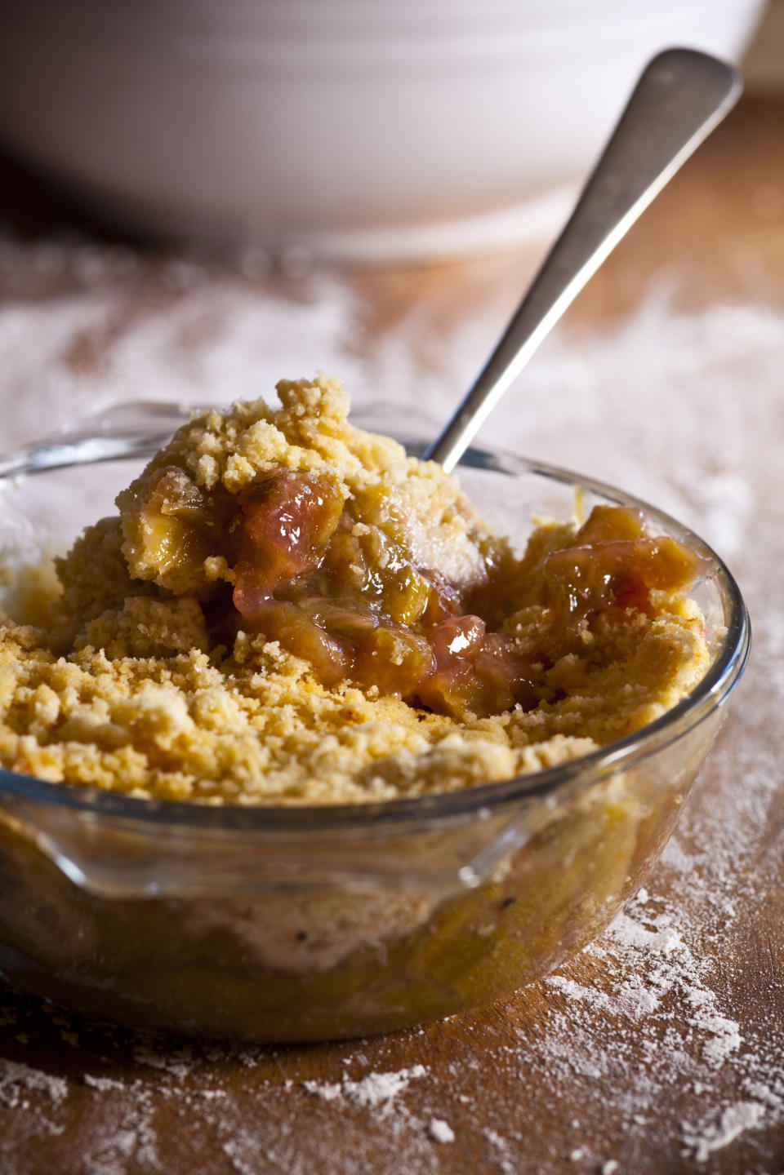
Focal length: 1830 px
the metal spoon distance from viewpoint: 39cm
